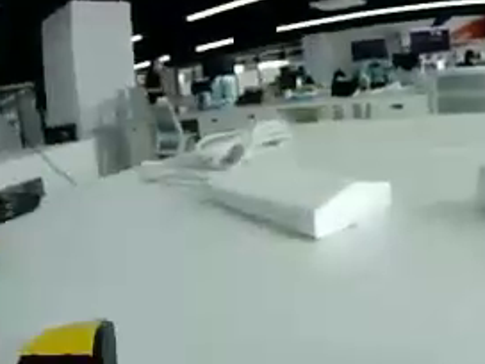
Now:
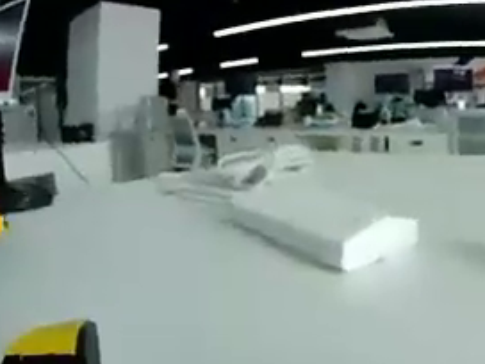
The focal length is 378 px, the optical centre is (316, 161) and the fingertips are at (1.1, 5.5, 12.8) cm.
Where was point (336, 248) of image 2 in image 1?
[308, 217]
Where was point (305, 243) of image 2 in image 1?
[282, 215]
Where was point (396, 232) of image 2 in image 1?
[368, 196]
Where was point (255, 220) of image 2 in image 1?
[234, 199]
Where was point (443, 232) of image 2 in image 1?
[416, 194]
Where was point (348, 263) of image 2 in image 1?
[320, 230]
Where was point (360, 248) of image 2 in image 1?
[331, 215]
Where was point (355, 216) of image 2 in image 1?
[329, 184]
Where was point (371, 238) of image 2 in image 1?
[342, 203]
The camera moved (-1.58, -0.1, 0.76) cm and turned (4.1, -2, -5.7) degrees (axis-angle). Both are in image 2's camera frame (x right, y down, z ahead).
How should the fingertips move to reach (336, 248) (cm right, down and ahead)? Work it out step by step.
In image 1: (308, 217)
Lens distortion: small
With the camera's turn undone = (308, 217) rotated by (-4.1, 2, 5.7) degrees = (314, 244)
Parallax in x = 314 - 336 = -22 px
Pixels from centre = 314 - 316 = -2 px
Depth = (focal length * move right - pixels from centre * move ahead) / parallax = (378 * (-1.58) - (-2) * 0.76) / (-22) = (-597.24 - (-1.52)) / (-22) = -595.72 / (-22) = 27.1 cm
Right of the camera ~ 1.4 cm
Down from the camera ~ 6.4 cm
Offset = (right, down, depth) - fingertips = (1.4, 6.4, 27.1) - (1.1, 5.5, 12.8) = (0.3, 0.9, 14.3) cm
Between the fingers? no
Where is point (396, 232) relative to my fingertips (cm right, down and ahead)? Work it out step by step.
In image 1: (368, 196)
Lens distortion: too large to triangulate
Estimated depth ~ 30.9 cm
Right of the camera ~ 6.7 cm
Down from the camera ~ 6.0 cm
Offset = (right, down, depth) - fingertips = (6.7, 6.0, 30.9) - (1.1, 5.5, 12.8) = (5.6, 0.5, 18.1) cm
Between the fingers? no
